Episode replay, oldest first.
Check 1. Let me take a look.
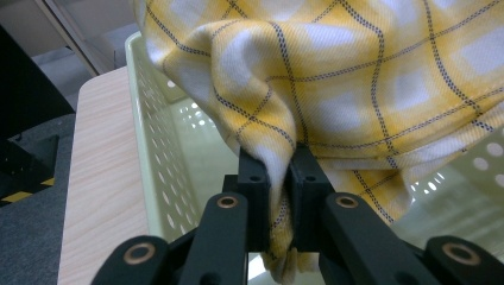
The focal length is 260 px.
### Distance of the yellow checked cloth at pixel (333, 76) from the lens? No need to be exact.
I'd estimate 8cm.

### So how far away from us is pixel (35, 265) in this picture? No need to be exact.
Approximately 93cm.

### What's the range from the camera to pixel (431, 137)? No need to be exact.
Pixel (431, 137) sits about 9cm away.

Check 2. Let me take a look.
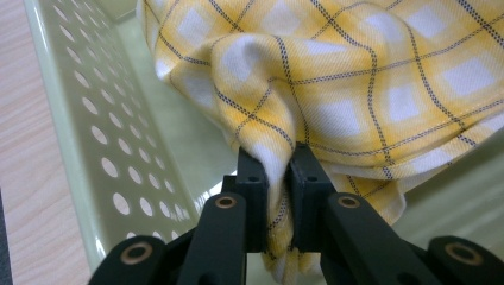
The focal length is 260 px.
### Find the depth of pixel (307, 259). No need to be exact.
About 9cm.

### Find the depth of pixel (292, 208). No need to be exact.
8cm from the camera.

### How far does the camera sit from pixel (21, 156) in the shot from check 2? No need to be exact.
18cm.

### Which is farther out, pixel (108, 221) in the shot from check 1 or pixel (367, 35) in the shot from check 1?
My answer is pixel (108, 221) in the shot from check 1.

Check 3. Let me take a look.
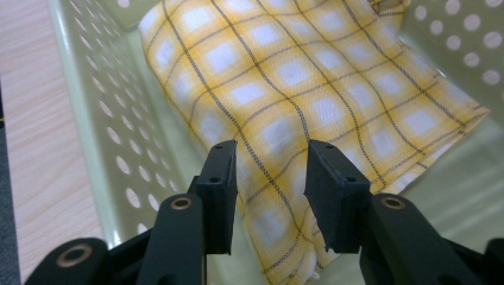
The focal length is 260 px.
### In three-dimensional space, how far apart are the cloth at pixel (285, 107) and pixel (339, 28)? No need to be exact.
Best guess: 9cm.

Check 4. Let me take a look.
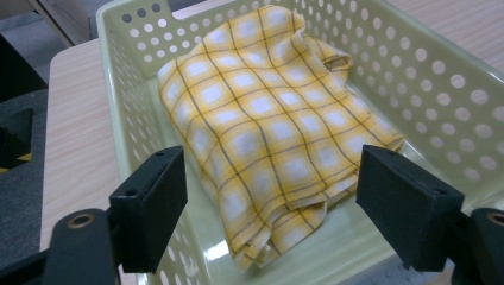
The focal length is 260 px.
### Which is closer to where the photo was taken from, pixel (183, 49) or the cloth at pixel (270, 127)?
The cloth at pixel (270, 127) is in front.

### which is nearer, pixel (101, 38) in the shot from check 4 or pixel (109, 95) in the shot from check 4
I'd say pixel (109, 95) in the shot from check 4.

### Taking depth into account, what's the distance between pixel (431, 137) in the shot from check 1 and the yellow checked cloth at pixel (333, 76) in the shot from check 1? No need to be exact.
approx 4cm

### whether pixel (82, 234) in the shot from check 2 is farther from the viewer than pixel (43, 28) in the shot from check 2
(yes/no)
no

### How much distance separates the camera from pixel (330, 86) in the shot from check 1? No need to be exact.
Close to 8cm.

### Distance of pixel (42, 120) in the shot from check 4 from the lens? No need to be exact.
125cm from the camera.

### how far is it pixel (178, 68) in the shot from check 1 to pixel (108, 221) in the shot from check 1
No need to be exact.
19cm

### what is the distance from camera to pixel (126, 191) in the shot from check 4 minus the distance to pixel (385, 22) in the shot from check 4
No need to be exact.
Around -13cm, I think.

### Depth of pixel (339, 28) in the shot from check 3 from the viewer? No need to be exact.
The depth is 18cm.

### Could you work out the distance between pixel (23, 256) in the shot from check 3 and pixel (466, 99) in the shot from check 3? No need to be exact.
Straight line: 29cm.

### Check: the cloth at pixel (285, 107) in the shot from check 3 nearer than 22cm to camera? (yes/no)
yes

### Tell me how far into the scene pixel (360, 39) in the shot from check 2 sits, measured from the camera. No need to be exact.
I'd say 9cm.

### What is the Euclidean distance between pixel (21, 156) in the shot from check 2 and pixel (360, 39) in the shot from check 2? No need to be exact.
About 23cm, straight-line.

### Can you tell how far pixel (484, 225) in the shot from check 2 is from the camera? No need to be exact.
I'd estimate 13cm.

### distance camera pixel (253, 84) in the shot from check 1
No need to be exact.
About 8cm from the camera.

